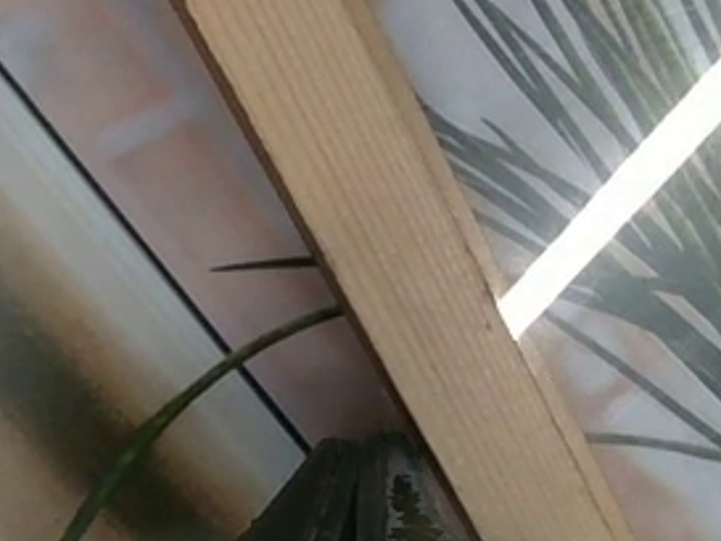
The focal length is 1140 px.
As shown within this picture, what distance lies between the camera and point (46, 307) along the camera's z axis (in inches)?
5.55

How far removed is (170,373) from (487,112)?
52mm

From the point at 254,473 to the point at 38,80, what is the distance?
0.06 metres

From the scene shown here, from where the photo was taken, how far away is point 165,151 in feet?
0.46

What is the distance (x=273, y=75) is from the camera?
0.12m

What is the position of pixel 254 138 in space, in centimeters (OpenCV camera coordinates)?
(-1.2, -1.5, 12.8)

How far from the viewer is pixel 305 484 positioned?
0.402ft

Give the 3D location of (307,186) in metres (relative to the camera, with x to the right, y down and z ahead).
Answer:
(-0.006, -0.009, 0.124)

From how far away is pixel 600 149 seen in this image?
0.490 feet

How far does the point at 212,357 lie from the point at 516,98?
0.05m

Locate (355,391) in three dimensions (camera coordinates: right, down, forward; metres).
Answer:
(0.000, 0.016, 0.152)

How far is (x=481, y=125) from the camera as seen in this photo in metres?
0.15

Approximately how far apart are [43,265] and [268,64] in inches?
1.58

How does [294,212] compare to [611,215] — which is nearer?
[294,212]

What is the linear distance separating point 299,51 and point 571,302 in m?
0.06

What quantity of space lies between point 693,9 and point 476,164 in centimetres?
3.5

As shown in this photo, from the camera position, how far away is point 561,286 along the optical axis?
15.3 cm

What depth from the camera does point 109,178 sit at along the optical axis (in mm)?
139

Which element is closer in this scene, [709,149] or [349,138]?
[349,138]

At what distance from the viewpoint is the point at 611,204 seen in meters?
0.15
